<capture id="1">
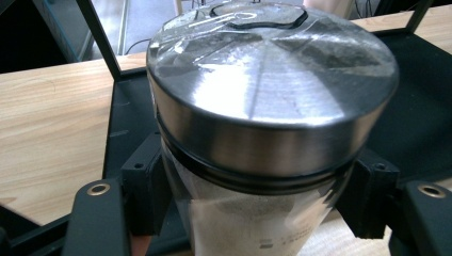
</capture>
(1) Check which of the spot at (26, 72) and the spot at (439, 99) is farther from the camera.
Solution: spot at (26, 72)
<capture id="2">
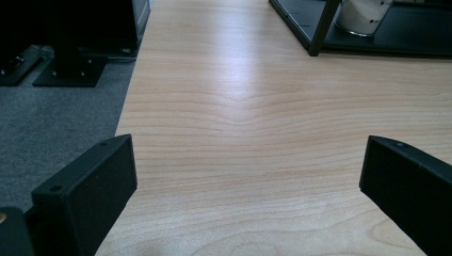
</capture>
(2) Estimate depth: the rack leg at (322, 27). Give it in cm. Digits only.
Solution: 24.9
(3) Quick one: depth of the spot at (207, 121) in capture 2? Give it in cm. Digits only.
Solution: 17.6
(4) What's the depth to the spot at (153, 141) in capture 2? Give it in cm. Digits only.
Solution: 15.8
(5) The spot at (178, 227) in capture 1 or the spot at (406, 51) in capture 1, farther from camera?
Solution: spot at (406, 51) in capture 1
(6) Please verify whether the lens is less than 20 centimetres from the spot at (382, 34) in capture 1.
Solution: no
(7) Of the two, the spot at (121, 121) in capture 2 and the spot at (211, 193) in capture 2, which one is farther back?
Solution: spot at (121, 121) in capture 2
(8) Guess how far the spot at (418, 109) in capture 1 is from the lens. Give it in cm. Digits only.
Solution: 21.4
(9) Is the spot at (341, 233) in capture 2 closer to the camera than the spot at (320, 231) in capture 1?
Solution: yes
